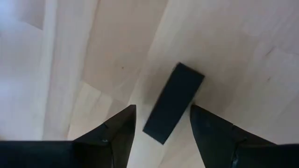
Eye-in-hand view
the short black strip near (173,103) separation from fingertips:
9 mm
